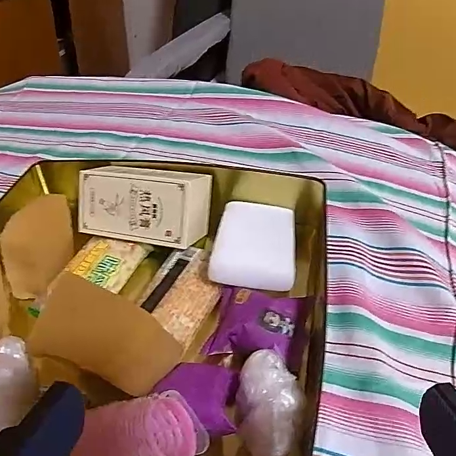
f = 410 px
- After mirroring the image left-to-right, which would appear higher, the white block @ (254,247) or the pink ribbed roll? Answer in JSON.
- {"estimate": "the white block"}
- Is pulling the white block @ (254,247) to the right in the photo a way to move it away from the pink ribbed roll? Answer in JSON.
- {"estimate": "yes"}
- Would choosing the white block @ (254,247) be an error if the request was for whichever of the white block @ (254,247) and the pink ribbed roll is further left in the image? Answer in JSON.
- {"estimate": "yes"}
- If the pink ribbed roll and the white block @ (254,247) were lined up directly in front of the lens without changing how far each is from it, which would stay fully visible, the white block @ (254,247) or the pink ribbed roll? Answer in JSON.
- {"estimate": "the pink ribbed roll"}
